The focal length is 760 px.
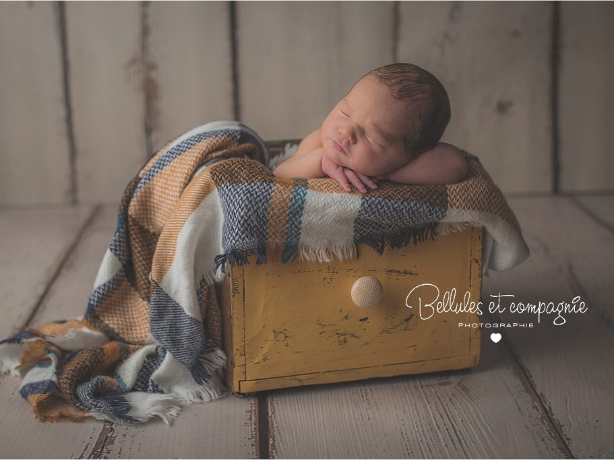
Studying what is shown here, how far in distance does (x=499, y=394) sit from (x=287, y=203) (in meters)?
0.44

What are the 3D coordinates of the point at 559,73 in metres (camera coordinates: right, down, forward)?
(0.70, -0.43, 2.13)

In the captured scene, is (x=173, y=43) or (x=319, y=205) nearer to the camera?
(x=319, y=205)

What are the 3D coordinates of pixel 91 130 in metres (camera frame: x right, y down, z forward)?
(-0.60, -0.27, 2.11)

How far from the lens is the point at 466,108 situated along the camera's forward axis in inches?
83.5

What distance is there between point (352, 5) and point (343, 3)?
0.08 ft

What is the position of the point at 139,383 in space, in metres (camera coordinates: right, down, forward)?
(-0.26, 0.24, 1.17)

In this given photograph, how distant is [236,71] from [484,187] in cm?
113

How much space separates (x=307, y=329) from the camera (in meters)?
1.13

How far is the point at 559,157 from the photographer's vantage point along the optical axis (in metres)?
2.20

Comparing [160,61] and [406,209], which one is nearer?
[406,209]

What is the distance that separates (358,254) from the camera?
111 centimetres

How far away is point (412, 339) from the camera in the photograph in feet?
3.87

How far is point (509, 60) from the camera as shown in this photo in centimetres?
210

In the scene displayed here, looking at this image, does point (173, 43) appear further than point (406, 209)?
Yes

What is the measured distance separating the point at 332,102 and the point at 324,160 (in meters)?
1.02

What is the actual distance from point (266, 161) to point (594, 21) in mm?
1232

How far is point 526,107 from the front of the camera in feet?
7.03

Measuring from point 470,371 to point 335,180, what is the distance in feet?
1.32

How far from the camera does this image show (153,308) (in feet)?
3.75

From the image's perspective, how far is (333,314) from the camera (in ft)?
3.72
